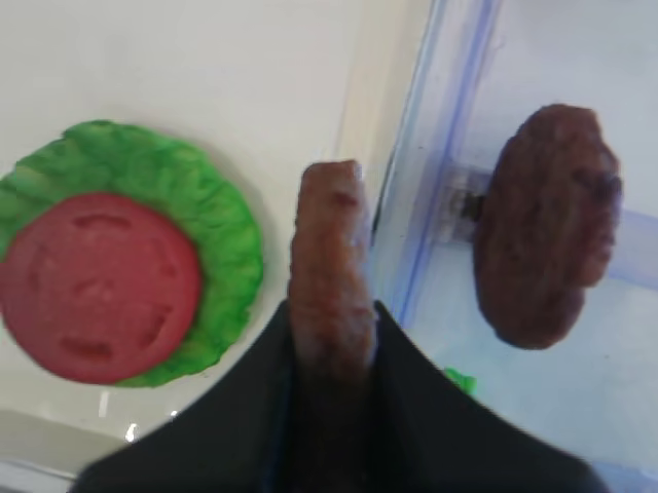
What's the distance from my viewpoint to pixel [634, 244]? I need it in millimeters.
=> I'd estimate 238 millimetres.
From this vantage point, how far off is pixel [94, 333]? I need it in millimeters.
=> About 214 millimetres.
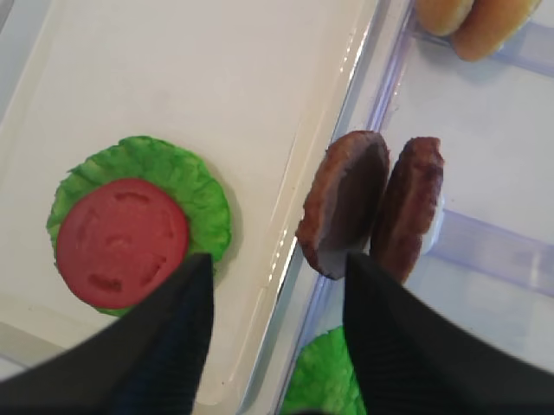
What's the distance from my viewpoint to pixel [29, 31]? I need it in millimeters.
=> I'd estimate 325 millimetres.
From this vantage point, how far off is pixel [92, 173]? I need it in millimeters.
=> About 288 millimetres.
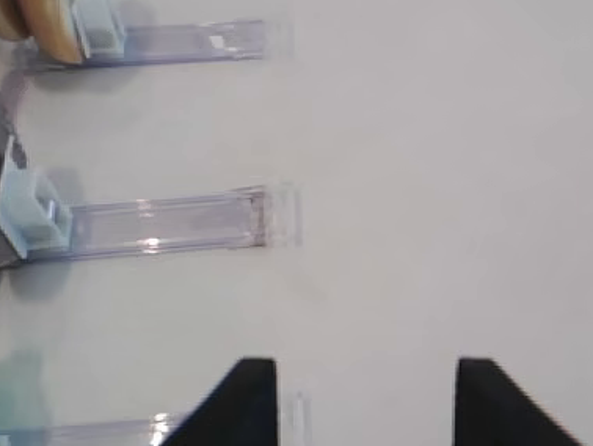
What's the distance from my viewpoint to pixel [146, 329]? I need it in millimeters.
=> I'd estimate 372 millimetres.
From this vantage point, how far off is pixel [69, 192]? I need it in millimeters.
=> About 431 millimetres.
